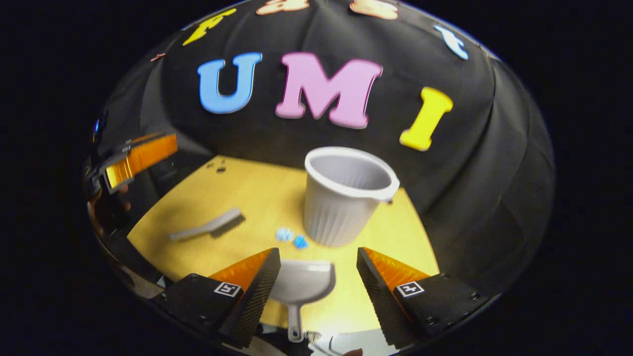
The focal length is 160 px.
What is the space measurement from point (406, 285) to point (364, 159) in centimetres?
40.4

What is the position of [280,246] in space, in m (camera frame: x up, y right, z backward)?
(-0.217, -0.109, -0.425)

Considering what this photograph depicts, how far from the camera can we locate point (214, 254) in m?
0.336

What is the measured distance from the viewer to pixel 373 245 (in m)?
0.462

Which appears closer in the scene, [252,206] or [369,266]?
[369,266]

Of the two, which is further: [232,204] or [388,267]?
[232,204]

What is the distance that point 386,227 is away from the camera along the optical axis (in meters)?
0.537

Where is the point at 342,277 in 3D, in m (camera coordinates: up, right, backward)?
(-0.297, 0.068, -0.357)

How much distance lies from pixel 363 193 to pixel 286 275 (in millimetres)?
306

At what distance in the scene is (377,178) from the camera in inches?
16.19

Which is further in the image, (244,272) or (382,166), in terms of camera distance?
(382,166)

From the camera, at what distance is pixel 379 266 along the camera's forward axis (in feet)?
0.325

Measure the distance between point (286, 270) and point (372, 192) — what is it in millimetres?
312

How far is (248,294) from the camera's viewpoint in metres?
0.062

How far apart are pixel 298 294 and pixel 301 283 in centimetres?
3.8

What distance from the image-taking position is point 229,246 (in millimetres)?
378

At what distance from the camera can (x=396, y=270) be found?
3.48 inches

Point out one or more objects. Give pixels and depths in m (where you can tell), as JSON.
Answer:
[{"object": "small grey plastic broom", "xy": [208, 228], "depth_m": 0.377}, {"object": "yellow wooden counter", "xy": [238, 193]}, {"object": "ribbed grey plastic garbage bin", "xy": [346, 200]}, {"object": "grey plastic dustpan", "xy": [302, 283], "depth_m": 0.328}]
